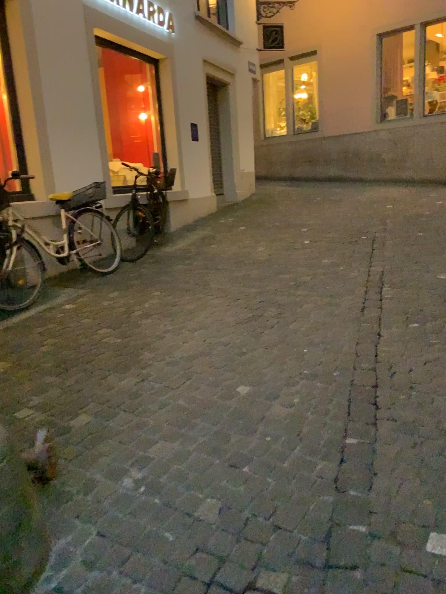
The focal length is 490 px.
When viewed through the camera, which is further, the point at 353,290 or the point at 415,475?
the point at 353,290

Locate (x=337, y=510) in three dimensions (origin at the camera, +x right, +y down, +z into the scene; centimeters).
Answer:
(43, 83, 185)

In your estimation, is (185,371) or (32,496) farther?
(185,371)

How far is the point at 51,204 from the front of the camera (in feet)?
16.0

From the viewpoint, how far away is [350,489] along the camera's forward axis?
6.41ft

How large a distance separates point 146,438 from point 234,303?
1.90 metres

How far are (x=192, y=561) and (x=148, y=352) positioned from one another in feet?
5.68

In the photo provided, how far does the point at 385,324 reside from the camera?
3.47 m

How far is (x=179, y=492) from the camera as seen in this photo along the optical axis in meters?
1.99

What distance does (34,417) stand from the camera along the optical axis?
253 centimetres

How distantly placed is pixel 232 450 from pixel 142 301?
2248 mm

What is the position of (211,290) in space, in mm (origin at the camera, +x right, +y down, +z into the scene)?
(-96, -4, 4453)

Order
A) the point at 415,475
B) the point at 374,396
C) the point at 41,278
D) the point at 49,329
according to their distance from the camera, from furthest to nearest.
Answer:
the point at 41,278, the point at 49,329, the point at 374,396, the point at 415,475

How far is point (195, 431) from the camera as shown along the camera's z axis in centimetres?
238

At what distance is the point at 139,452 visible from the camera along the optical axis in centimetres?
224

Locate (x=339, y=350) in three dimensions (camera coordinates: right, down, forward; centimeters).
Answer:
(75, 38, 315)

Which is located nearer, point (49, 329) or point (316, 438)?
point (316, 438)

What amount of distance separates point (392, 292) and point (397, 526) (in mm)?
2659

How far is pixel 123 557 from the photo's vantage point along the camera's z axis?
170 centimetres

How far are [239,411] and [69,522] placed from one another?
98 centimetres

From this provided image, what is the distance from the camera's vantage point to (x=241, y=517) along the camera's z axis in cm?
184

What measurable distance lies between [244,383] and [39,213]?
292cm

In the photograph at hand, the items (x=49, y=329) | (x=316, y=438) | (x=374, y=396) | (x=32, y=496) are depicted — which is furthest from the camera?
(x=49, y=329)
